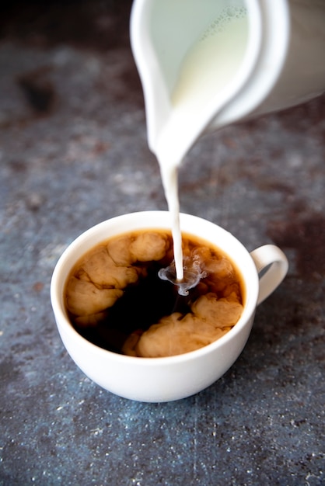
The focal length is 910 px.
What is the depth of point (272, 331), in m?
0.476
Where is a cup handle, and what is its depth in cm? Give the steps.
Location: (273, 269)
Endpoints: (264, 300), (270, 244)
Span in pixels = √((270 − 264)² + (300 − 244)²) = 56 px
Actual span ≈ 2.8 cm
Depth = focal length × actual span / span in pixels = 910 × 2.8 / 56 = 45.5 cm
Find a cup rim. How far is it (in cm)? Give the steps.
Location: (152, 362)
Endpoints: (50, 281), (257, 295)
Span in pixels = √((257 − 50)² + (295 − 281)²) = 207 px
Actual span ≈ 9.7 cm
Depth = focal length × actual span / span in pixels = 910 × 9.7 / 207 = 42.6 cm
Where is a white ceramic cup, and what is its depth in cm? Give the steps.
Location: (169, 367)
Endpoints: (74, 358), (286, 260)
Span in pixels = √((286 − 74)² + (358 − 260)²) = 234 px
Actual span ≈ 10.6 cm
Depth = focal length × actual span / span in pixels = 910 × 10.6 / 234 = 41.2 cm
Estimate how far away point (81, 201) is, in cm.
56.7
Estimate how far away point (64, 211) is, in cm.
55.9
